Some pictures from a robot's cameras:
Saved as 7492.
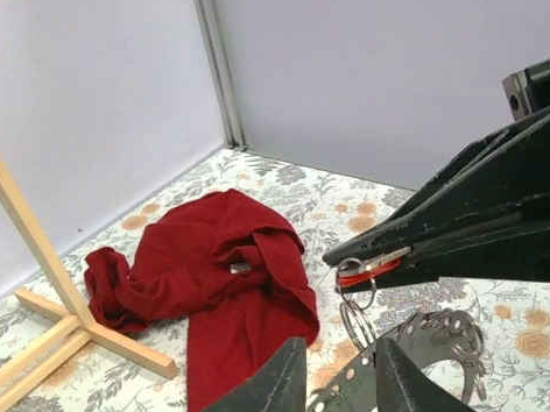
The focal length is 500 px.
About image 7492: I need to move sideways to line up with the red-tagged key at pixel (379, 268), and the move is 1 cm to the right.
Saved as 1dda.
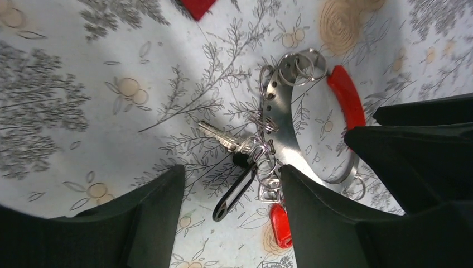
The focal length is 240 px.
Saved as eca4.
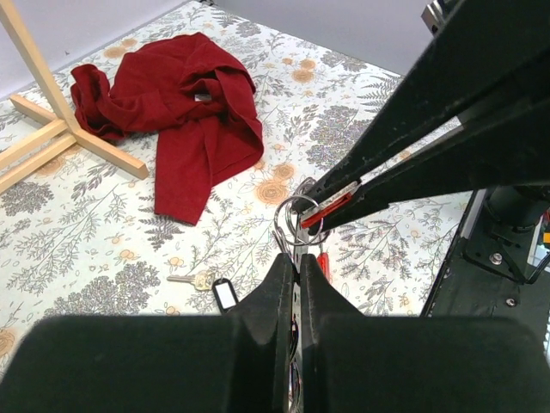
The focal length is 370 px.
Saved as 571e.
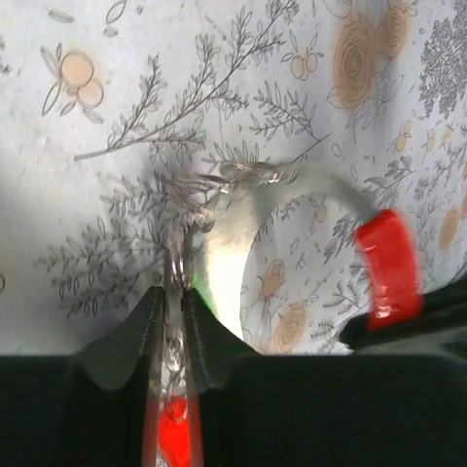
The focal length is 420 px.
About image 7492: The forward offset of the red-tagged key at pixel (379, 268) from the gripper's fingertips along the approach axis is 3 cm.
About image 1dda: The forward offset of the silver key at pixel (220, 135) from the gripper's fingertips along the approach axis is 2 cm.
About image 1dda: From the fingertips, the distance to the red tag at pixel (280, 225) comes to 8 cm.
